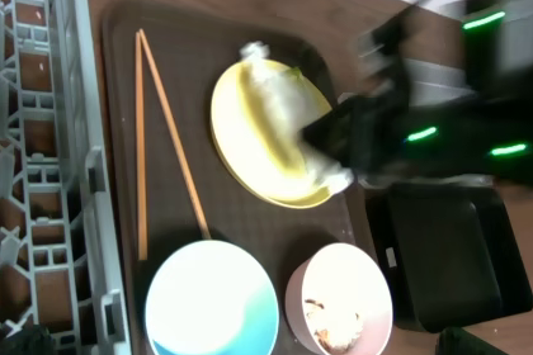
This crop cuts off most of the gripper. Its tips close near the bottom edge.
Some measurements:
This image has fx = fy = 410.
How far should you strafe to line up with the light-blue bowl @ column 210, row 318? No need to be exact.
Looks like 1 in to the left.
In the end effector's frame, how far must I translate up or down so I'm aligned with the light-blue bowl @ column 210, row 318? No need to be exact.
You'd move 7 in down.
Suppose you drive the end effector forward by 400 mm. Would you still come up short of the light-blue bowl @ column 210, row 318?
nope
